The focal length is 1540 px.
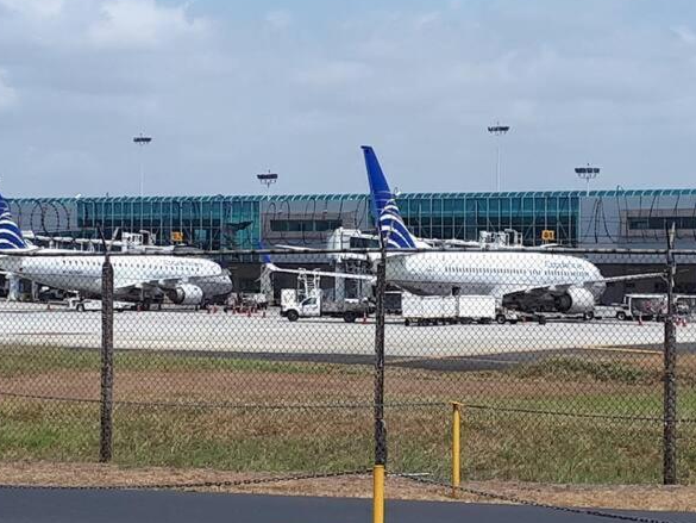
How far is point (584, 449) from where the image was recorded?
58.0 ft

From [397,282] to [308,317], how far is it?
346 inches

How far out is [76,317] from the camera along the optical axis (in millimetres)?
64852

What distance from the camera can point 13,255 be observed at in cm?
2014

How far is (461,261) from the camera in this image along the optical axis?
259 ft

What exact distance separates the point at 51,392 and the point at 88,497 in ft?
40.2

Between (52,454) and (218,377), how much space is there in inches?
478

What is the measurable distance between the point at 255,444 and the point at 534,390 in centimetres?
1011

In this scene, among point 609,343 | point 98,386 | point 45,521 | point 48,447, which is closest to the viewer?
point 45,521

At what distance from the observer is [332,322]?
64281mm

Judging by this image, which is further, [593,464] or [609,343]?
[609,343]

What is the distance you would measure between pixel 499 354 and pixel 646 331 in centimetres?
1647

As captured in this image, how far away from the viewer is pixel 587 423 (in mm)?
19973

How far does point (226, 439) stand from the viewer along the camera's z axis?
18.9 metres

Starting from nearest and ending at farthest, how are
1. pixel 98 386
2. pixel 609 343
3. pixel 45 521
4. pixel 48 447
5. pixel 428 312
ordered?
pixel 45 521, pixel 48 447, pixel 98 386, pixel 609 343, pixel 428 312

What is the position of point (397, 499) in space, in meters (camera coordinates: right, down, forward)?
(0.47, 2.22, 14.35)

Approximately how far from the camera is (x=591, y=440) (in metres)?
18.3

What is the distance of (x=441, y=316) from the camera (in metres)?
67.5

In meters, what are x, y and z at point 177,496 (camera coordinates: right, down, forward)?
(-1.59, 2.19, 14.46)

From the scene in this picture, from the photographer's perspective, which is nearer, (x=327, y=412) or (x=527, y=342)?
(x=327, y=412)

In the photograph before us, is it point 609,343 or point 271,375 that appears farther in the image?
point 609,343

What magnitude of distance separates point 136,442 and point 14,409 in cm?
461

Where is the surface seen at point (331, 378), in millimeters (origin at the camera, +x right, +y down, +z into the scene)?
(-328, 2305, 30440)
